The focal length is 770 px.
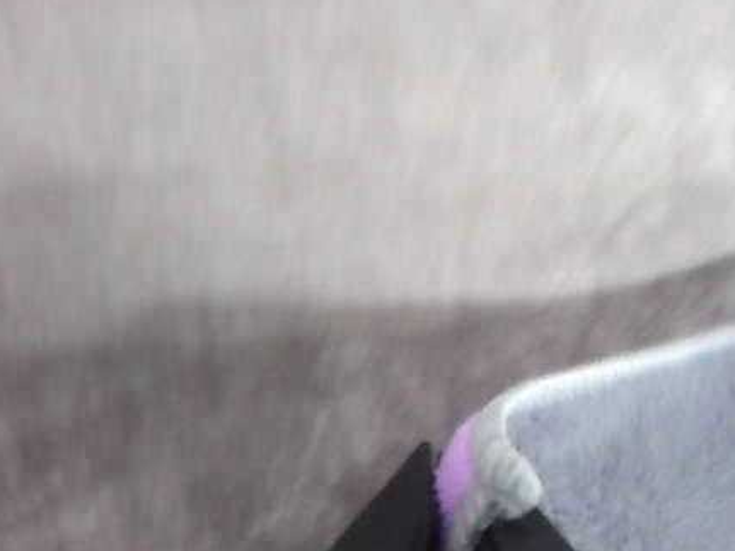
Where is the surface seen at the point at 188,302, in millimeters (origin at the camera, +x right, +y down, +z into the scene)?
(-29, 4, 131)

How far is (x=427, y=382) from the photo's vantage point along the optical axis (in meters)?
0.15

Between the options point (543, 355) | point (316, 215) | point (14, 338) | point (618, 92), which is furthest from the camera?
point (618, 92)

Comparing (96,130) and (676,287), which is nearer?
(96,130)

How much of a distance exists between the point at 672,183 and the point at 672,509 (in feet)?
0.27

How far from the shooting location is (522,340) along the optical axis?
166mm

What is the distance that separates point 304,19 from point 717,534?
0.15 m

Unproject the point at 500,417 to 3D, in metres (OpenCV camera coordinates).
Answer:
(0.025, 0.026, 0.142)

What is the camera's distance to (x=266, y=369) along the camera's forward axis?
136 millimetres

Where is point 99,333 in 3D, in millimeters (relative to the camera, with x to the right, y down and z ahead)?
(-41, 9, 124)

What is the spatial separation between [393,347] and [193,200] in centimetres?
4.6

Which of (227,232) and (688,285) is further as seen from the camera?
(688,285)

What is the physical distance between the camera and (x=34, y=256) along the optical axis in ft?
0.40

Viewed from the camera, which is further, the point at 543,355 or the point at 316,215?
the point at 543,355

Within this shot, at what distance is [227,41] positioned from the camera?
0.14m

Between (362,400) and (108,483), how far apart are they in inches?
1.77

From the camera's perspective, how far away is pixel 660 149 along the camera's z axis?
195 mm

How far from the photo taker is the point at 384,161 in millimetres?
153

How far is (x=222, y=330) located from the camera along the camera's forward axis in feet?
0.44

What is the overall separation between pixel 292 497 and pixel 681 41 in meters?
0.16

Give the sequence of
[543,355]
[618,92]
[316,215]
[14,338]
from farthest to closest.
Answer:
1. [618,92]
2. [543,355]
3. [316,215]
4. [14,338]

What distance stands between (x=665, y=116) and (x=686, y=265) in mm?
39

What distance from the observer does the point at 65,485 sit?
12.0 cm
